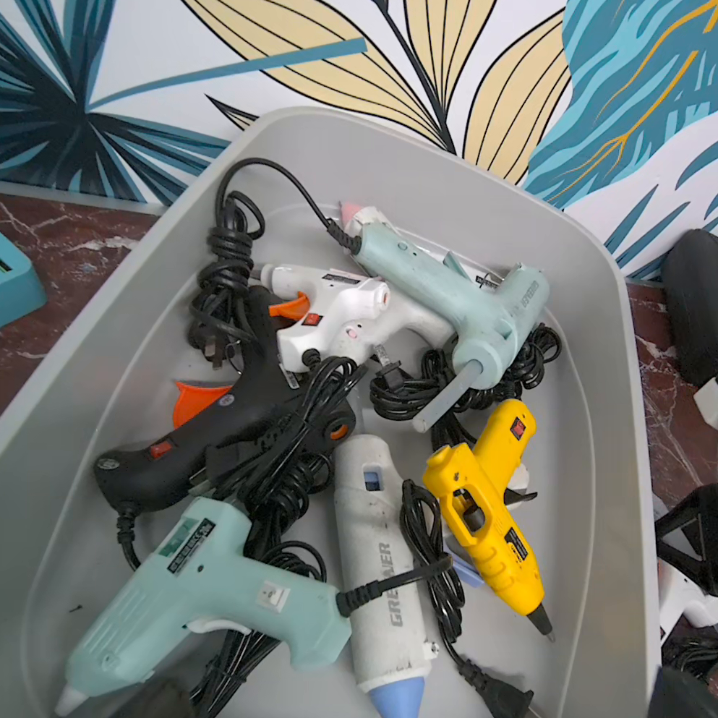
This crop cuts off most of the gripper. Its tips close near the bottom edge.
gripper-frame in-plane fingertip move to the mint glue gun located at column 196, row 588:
106 millimetres left, then 83 millimetres down.
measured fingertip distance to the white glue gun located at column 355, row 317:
285 millimetres.
